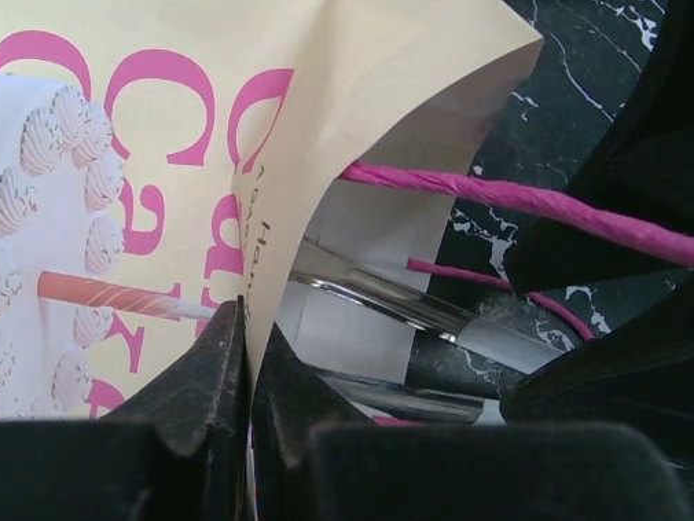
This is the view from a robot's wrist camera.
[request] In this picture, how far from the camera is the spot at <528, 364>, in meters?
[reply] 0.29 m
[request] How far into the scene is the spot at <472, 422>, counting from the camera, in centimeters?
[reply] 28 cm
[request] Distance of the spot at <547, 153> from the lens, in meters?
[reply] 0.30 m
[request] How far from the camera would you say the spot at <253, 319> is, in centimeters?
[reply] 12 cm
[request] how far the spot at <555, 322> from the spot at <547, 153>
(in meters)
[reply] 0.08 m
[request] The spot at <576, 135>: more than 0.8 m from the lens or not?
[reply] no
